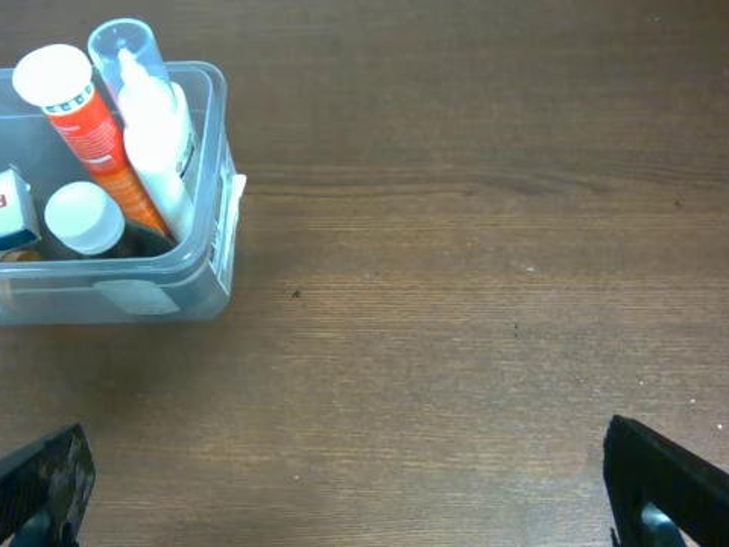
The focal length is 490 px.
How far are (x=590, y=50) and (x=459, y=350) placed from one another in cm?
28.8

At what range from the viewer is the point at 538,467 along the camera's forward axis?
0.284m

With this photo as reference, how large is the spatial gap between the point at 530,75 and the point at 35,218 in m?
0.399

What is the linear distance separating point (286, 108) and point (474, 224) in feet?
0.579

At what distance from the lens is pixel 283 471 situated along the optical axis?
0.280 m

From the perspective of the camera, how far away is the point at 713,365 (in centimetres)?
31.0

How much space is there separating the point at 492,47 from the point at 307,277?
0.259 meters

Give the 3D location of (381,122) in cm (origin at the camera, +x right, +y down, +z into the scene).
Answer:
(1.3, -11.8, 38.8)

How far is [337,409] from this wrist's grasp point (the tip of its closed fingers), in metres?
0.206

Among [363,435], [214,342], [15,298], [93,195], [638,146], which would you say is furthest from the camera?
[638,146]

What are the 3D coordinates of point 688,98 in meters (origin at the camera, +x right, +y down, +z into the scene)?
(0.251, -0.137, 0.399)

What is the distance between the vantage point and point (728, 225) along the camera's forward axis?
0.351 m

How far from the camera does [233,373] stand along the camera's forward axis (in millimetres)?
303

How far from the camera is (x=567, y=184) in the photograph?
14.33 inches

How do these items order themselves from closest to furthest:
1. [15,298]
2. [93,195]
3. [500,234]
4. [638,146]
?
[93,195], [15,298], [500,234], [638,146]

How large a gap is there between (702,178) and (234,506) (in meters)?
0.383

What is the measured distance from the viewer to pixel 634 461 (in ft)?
0.275

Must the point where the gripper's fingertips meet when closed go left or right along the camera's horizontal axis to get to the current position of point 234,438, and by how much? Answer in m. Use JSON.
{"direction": "left", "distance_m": 0.070}

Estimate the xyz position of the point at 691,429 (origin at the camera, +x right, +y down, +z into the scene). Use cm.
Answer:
(18.6, 8.9, 29.4)

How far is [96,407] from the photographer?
0.293 meters

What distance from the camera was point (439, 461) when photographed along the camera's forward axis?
0.284m

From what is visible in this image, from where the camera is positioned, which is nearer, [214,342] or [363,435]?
[363,435]

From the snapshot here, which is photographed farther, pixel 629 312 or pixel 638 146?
pixel 638 146

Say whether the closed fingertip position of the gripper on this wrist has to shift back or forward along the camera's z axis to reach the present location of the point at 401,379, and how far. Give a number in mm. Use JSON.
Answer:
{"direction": "forward", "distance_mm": 209}

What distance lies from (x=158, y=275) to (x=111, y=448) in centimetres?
12.8

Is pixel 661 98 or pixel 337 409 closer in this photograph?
pixel 337 409

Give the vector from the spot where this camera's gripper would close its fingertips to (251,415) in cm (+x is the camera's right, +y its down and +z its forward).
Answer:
(-6.1, 5.1, 19.8)
